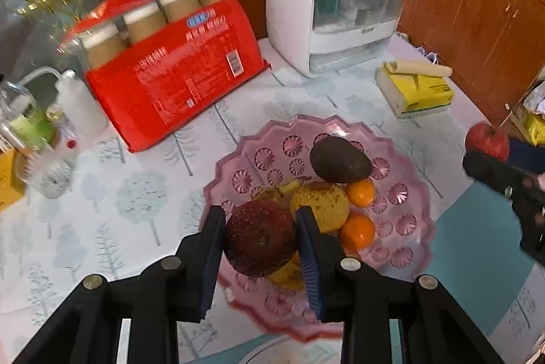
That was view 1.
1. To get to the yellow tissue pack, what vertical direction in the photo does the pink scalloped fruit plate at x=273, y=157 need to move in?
up
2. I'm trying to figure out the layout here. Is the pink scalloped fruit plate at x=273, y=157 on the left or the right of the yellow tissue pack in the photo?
left
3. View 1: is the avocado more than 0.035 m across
yes
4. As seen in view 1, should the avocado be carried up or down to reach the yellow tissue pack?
up
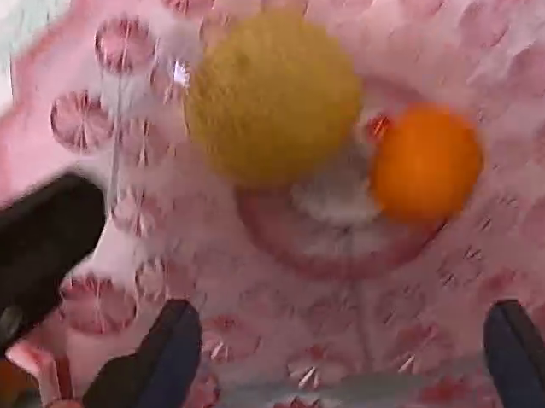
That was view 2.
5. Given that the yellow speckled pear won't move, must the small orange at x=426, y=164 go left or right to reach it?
left
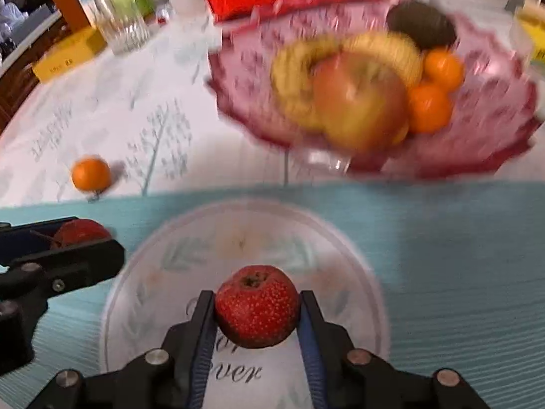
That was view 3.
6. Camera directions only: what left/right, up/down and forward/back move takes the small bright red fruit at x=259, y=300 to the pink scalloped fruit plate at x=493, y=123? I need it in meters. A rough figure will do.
0.18 m right, 0.10 m up, 0.06 m forward
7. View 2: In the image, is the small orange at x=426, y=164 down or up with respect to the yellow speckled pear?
down
